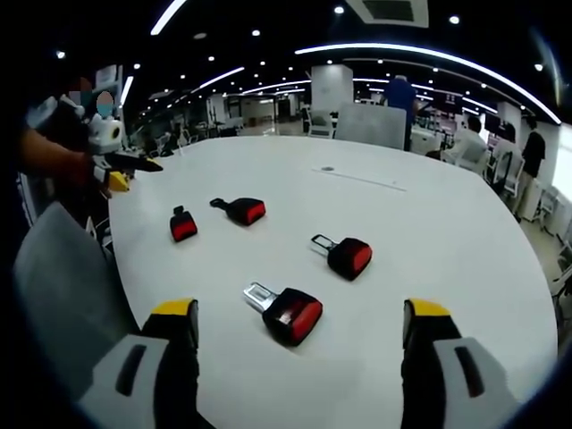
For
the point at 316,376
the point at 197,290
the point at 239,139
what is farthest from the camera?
the point at 239,139

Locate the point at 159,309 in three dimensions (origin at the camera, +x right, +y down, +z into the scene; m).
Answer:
(-0.070, 0.047, 0.073)

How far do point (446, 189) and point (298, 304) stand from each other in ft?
1.88

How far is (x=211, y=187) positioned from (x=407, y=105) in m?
2.48

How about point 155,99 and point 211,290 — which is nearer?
point 211,290

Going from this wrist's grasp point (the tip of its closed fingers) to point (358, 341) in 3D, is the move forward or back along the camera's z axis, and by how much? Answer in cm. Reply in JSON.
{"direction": "forward", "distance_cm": 2.3}

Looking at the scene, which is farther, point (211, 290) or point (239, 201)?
point (239, 201)

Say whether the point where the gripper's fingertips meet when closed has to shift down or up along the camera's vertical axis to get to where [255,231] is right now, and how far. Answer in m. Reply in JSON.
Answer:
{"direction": "up", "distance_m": 0.043}

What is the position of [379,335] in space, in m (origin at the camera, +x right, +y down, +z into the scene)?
(0.087, 0.117, 0.150)

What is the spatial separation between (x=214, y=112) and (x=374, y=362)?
6965mm

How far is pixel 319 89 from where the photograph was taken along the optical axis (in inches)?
173.96

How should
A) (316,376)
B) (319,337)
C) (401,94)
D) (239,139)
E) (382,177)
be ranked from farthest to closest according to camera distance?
(401,94)
(239,139)
(382,177)
(319,337)
(316,376)

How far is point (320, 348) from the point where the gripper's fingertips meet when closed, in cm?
6.8

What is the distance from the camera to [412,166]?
2.033 feet

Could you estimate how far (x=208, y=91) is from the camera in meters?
4.88

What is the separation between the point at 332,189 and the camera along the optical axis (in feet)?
1.45

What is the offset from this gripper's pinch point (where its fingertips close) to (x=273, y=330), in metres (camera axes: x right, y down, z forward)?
(-0.023, 0.043, 0.032)

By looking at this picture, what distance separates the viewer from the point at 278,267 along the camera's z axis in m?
0.24

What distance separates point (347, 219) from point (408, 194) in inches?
8.68

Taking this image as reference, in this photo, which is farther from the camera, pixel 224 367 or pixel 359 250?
pixel 359 250

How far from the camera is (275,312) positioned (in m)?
0.16

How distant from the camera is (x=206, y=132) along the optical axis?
492.1cm

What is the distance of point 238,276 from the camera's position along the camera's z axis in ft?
0.76

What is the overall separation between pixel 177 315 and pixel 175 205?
0.44m

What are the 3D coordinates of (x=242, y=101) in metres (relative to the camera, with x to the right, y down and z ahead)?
(-1.729, -4.078, 5.425)

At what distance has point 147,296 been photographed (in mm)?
191

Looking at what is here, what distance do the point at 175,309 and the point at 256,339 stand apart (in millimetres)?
110
